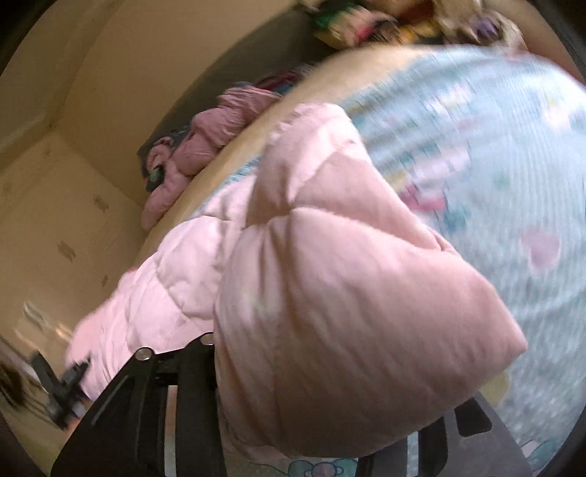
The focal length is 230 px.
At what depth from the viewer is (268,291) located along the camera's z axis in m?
0.082

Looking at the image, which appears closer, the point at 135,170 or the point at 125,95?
the point at 125,95

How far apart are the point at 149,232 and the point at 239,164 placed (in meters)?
1.279

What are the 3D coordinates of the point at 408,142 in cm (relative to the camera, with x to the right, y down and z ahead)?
(13.0, -10.9, 20.9)

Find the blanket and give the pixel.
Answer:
(493, 165)

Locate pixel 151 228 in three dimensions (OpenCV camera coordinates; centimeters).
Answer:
(-106.6, -9.9, 147.7)

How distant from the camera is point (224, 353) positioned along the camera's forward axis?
0.232 ft

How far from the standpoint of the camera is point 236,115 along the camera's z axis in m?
1.125

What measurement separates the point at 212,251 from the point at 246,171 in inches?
15.49

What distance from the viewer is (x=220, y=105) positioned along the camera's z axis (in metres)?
1.141

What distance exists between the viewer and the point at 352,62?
704 millimetres

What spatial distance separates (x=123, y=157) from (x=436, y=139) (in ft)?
9.742

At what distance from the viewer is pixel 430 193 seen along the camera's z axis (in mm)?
155

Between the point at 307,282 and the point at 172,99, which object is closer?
the point at 307,282

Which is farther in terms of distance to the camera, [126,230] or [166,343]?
[126,230]

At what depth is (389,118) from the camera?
26.5cm

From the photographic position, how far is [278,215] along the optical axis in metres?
0.113

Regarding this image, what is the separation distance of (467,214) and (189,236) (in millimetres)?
212
